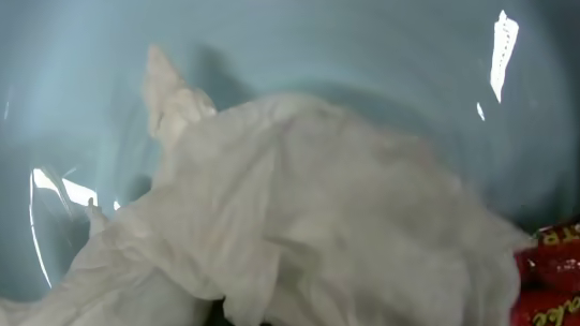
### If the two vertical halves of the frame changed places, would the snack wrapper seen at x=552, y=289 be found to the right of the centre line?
No

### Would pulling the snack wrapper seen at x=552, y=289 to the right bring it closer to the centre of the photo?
No

